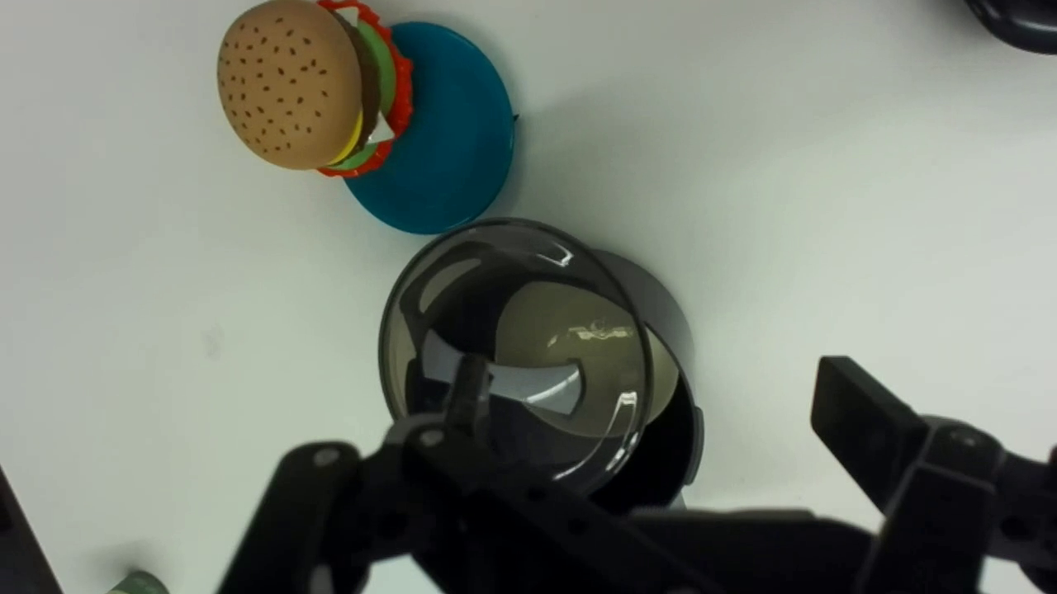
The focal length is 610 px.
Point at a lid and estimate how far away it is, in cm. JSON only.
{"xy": [563, 426], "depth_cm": 21.7}
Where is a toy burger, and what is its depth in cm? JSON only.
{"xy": [314, 71], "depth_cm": 23.3}
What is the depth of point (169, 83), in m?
0.33
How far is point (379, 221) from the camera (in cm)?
31.7
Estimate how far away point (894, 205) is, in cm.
25.1
